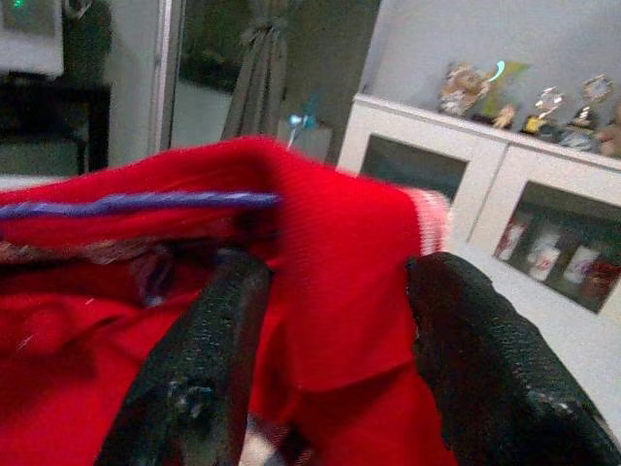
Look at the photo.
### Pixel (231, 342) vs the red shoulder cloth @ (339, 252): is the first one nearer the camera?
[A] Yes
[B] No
A

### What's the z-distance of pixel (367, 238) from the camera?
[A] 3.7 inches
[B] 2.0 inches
A

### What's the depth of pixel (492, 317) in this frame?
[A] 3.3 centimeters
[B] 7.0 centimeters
B

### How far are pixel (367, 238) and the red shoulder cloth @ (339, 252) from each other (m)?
0.009 meters.

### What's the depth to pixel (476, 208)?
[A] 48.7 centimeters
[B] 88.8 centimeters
B

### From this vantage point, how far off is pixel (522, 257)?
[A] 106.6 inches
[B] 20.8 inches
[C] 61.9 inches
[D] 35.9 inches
D

